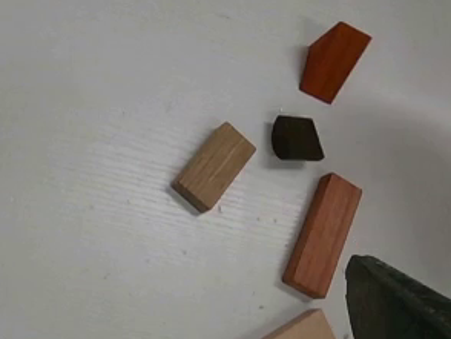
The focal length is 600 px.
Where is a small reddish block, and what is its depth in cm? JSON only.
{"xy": [332, 59], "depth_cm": 44.9}
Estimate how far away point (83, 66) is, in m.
0.402
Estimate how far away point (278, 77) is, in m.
0.456
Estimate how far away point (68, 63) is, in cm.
39.9
